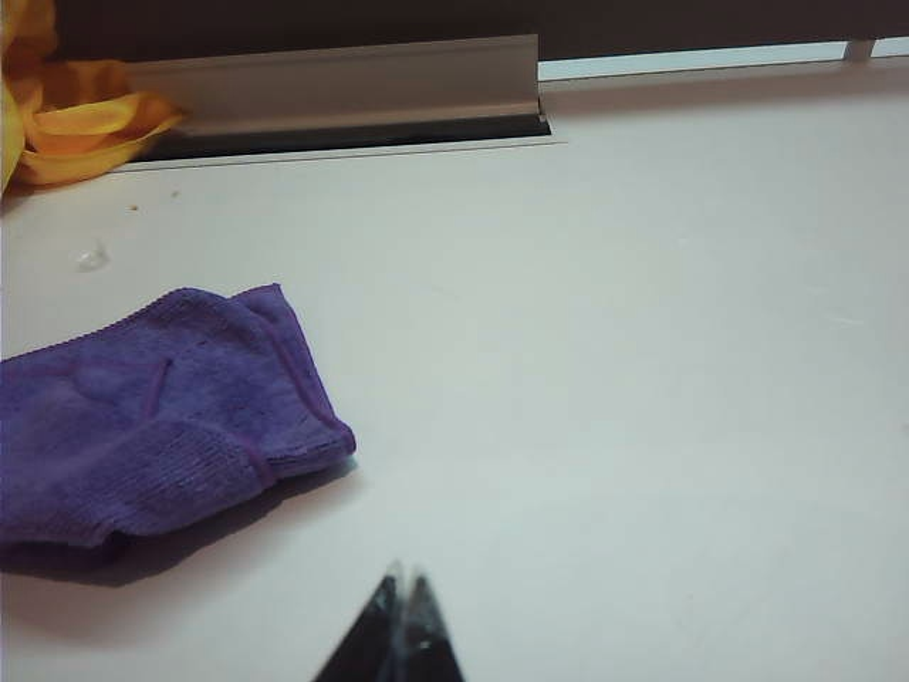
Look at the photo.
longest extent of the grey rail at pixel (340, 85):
32.4 centimeters
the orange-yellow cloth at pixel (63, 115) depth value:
50.9 centimeters
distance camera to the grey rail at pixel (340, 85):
58.0 centimeters
